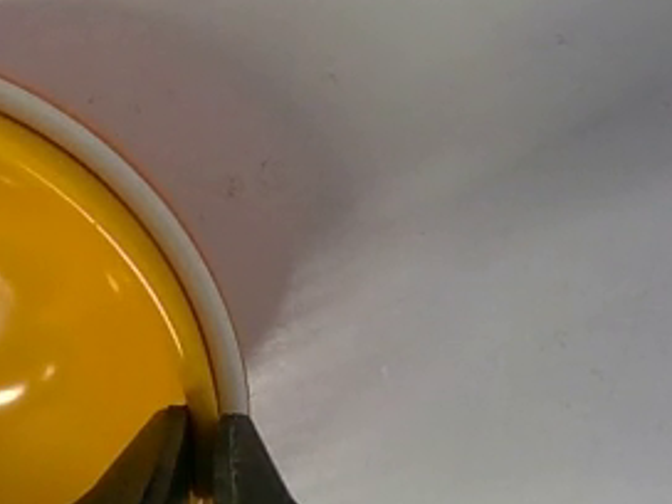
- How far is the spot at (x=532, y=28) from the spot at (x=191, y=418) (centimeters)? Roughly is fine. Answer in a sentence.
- The distance is about 10 centimeters.
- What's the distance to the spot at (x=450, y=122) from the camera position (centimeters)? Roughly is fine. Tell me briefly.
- Around 19 centimeters.
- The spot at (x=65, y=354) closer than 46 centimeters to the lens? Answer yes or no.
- yes
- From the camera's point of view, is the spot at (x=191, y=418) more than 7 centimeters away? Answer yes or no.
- yes
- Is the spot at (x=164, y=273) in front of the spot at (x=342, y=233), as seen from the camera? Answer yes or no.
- yes
